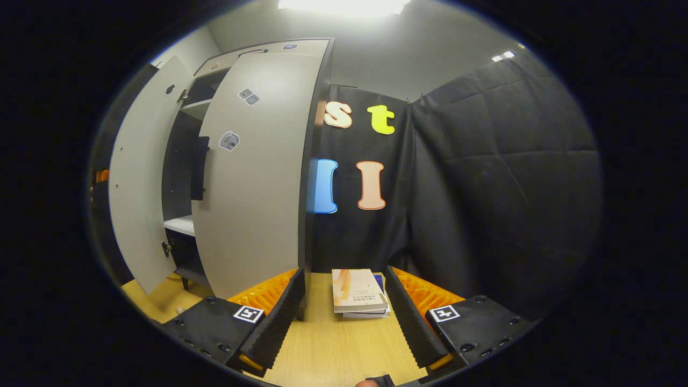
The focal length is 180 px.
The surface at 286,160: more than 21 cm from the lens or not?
yes

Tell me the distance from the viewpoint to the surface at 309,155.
35.8 cm

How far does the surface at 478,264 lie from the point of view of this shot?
51.1 cm

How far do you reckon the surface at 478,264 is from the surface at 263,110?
98.4 cm

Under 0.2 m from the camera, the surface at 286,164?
no

